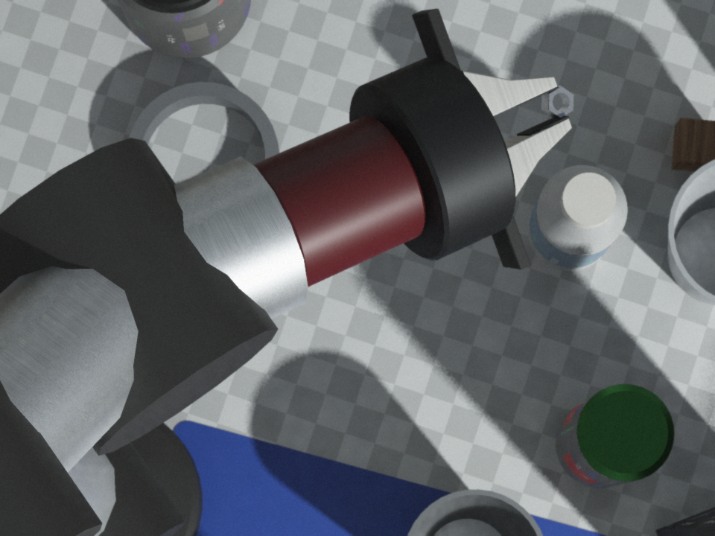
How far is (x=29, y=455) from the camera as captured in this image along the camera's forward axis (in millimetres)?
742

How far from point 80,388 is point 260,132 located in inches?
19.12

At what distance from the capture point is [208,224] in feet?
2.763

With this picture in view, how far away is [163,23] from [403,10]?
0.170m

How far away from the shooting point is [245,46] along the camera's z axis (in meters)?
1.278

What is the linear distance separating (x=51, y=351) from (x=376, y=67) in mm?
535

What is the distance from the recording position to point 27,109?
1.273 m

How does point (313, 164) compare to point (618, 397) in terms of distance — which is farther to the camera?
point (618, 397)

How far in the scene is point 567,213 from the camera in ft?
3.775

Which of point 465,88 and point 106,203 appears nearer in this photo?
point 106,203

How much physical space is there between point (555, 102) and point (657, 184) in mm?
81

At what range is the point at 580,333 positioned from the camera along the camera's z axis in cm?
125.3

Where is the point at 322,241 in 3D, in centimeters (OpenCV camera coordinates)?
(-1.5, -1.1, 86.4)

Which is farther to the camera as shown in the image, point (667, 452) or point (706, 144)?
point (706, 144)

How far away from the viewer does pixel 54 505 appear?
73.7cm

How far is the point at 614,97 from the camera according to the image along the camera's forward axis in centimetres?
127.3

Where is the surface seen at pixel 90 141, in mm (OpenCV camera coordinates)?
(-166, -78, 1270)
